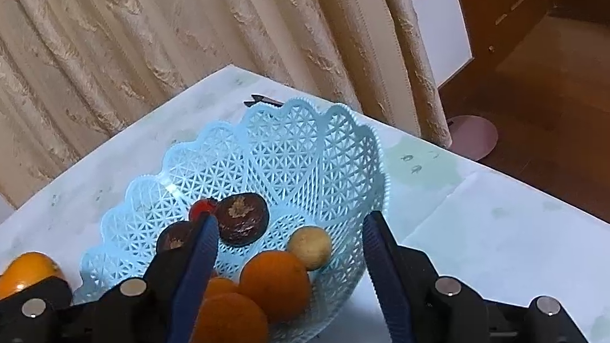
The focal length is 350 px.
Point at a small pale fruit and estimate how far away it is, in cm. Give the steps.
Position in the image: (311, 243)
Edge pixels: (295, 231), (328, 261)
Apparent span = √((328 − 295)² + (261 − 231)²) = 45 px
Actual span ≈ 2.5 cm
Distance = focal length × actual span / apparent span = 350 × 2.5 / 45 = 19.4 cm
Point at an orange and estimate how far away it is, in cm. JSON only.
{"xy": [273, 277], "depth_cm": 16.1}
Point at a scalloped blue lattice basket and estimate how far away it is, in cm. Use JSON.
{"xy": [314, 166], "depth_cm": 24.3}
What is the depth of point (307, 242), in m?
0.186
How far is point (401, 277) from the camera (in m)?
0.081
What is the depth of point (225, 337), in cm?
12.9
